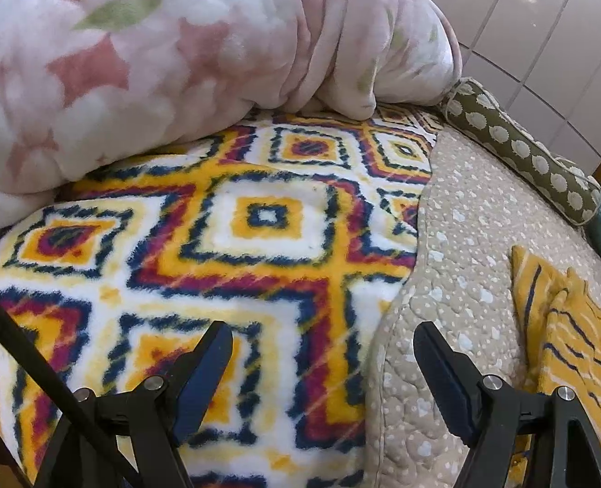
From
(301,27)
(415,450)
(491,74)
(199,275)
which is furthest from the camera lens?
(491,74)

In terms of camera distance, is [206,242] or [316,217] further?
[316,217]

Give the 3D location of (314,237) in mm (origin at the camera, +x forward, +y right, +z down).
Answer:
(200, 10, -5)

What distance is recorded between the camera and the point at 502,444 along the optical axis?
0.04 m

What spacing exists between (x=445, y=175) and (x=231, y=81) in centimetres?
27.5

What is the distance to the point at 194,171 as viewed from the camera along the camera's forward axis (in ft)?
0.67

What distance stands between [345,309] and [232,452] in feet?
0.35

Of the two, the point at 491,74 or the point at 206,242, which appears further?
the point at 491,74

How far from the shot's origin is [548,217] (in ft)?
1.18

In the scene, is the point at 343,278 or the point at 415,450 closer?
the point at 415,450

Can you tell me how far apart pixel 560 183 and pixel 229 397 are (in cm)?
60.9

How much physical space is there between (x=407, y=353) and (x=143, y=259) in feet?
0.56

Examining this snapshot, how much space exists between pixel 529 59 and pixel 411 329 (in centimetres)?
212.1

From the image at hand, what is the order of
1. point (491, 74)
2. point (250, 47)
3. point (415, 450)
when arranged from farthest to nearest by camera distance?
point (491, 74), point (250, 47), point (415, 450)

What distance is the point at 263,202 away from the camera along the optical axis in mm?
208

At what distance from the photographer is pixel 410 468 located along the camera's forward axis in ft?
0.34

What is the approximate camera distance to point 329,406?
12.8 cm

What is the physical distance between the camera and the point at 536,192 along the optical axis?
0.42 meters

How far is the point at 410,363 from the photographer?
14.8cm

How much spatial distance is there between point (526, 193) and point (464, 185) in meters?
0.21

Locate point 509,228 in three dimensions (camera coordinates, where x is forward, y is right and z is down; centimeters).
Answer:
(28.6, 26.6, -2.1)

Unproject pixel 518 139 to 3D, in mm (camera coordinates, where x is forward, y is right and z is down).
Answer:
(387, 408, -205)

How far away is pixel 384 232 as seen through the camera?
0.22 meters
